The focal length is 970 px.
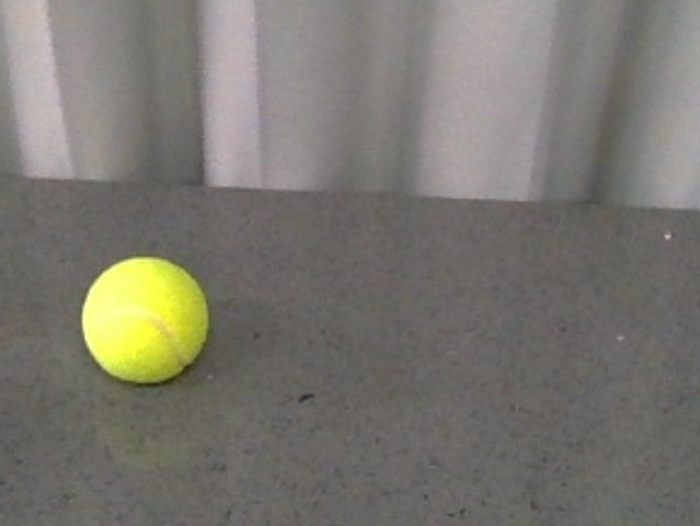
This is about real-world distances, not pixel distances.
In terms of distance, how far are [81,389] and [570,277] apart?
318 millimetres

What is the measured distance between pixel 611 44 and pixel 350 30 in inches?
7.36

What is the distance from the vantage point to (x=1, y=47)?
2.189ft

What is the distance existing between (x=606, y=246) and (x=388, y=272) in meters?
0.160

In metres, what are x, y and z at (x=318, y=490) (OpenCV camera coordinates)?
(-0.016, 0.109, 0.469)

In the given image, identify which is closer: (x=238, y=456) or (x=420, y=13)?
(x=238, y=456)

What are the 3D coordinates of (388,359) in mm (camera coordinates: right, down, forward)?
(21, 54, 555)

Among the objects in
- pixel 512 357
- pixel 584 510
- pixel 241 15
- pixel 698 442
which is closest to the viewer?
pixel 584 510

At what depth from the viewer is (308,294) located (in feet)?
1.982

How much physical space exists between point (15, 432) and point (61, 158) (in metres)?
0.272

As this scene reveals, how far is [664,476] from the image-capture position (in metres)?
0.492

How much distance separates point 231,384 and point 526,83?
30.6 centimetres

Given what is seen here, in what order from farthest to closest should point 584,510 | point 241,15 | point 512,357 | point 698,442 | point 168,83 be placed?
point 168,83 > point 241,15 > point 512,357 > point 698,442 > point 584,510

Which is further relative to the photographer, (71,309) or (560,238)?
(560,238)

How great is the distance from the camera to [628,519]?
1.527ft

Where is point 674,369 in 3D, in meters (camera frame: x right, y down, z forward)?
(0.183, 0.060, 0.564)

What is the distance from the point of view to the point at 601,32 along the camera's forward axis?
0.678 metres

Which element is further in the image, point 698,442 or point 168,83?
point 168,83

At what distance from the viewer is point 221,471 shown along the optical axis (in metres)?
0.475

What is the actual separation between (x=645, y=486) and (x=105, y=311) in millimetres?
284

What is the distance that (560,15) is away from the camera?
0.649 m

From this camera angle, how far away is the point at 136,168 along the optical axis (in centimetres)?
73.2

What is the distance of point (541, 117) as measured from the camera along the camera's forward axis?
27.14 inches
